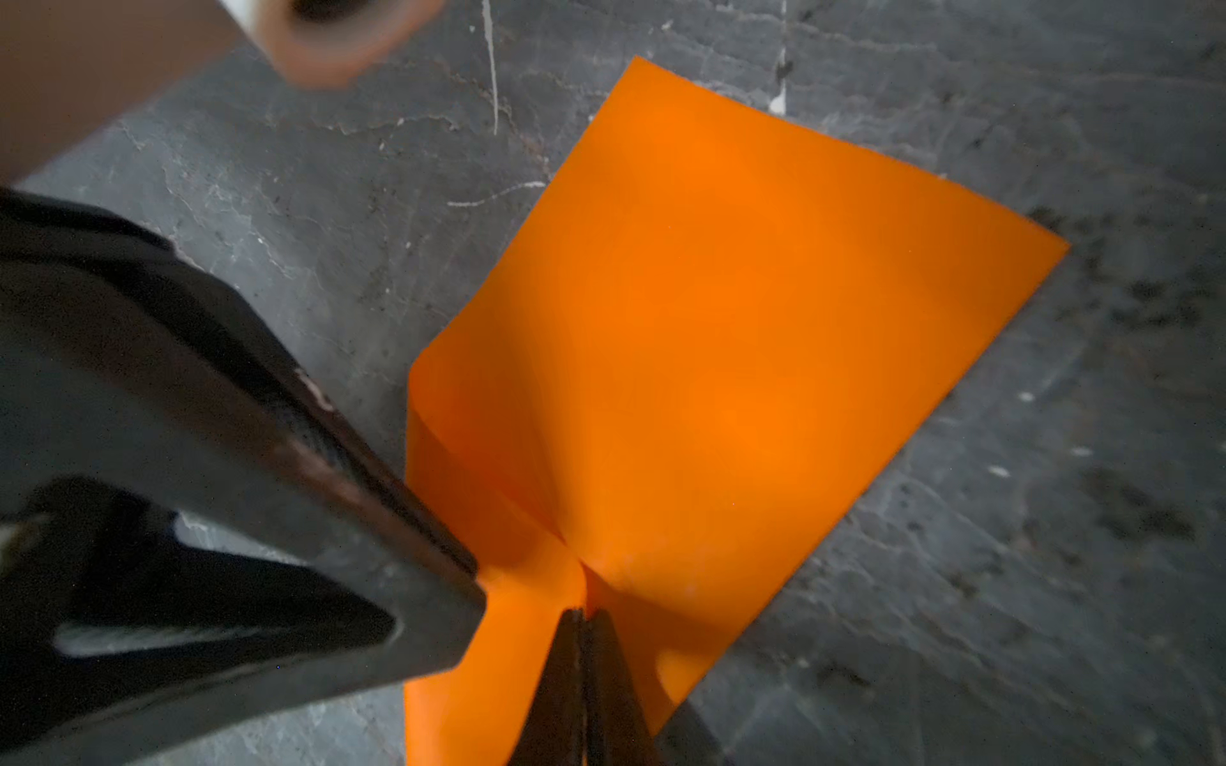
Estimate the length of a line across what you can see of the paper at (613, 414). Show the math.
Actual size ≈ 10.0 cm
Opposite edges: (465, 307), (808, 555)
Size in the image = sqrt((808 - 465)^2 + (555 - 307)^2) = 423 px
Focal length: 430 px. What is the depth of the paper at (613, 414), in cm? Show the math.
Depth = focal length * actual size / size in the image = 430 * 10.0 / 423 = 10.2 cm
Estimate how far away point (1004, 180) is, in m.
0.08
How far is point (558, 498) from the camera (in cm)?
10.3
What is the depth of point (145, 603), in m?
0.07
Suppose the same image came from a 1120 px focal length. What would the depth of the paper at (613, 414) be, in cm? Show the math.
Depth = focal length * actual size / size in the image = 1120 * 10.0 / 423 = 26.5 cm
